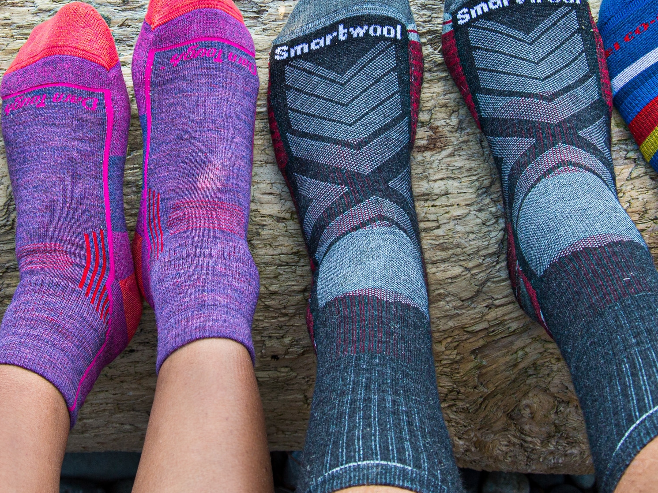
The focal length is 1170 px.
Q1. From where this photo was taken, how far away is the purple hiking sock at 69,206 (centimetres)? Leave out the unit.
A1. 67.9

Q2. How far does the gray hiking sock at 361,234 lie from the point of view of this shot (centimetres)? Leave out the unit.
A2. 65.6

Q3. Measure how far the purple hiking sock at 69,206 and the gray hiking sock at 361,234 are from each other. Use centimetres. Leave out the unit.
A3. 16.9

